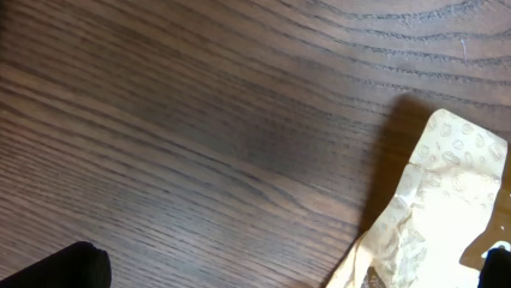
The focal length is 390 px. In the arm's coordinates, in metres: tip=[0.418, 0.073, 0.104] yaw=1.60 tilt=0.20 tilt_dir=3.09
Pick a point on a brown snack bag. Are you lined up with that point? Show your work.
Brown snack bag: at (482, 199)
Where the gripper would land: (284, 139)
Gap right in the image ~ 0.089 m
Gap up in the image ~ -0.018 m
Image right, in the arm's axes = (cos(yaw), sin(yaw)) = (cos(1.60), sin(1.60)) = (-0.029, 1.000)
Image up, in the arm's axes = (-sin(yaw), cos(yaw)) = (-1.000, -0.029)
Move = gap right * image right + gap up * image up = 0.089 * (-0.029, 1.000) + (-0.018) * (-1.000, -0.029) = (0.015, 0.090) m
Target = tip + move = (0.418, 0.073) + (0.015, 0.090) = (0.433, 0.163) m
Length of the move = sqrt(0.015**2 + 0.090**2) = 0.091 m
Lined up (within 0.02 m)? 0.091 >= 0.02, so no
